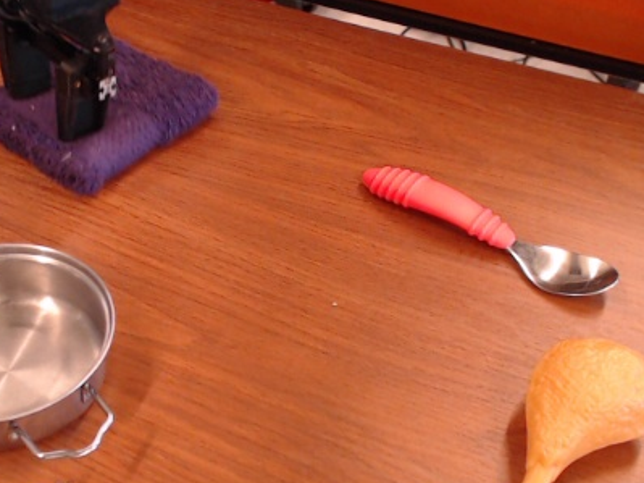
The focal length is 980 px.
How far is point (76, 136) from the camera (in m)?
0.52
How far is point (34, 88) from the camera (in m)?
0.56
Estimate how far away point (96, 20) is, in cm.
49.5
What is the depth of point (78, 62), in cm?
48.9
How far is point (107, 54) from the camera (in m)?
0.49
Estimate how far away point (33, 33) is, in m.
0.52
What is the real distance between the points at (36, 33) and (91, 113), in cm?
5.1
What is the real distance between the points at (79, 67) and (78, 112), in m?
0.03
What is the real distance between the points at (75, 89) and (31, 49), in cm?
7.0
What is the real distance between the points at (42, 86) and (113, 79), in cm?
8.5
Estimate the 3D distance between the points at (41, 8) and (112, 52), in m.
0.04
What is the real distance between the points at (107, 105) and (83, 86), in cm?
2.5
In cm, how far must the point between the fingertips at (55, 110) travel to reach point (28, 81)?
2.7
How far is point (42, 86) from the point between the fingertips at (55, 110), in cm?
2.7
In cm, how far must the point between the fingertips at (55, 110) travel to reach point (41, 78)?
2.8
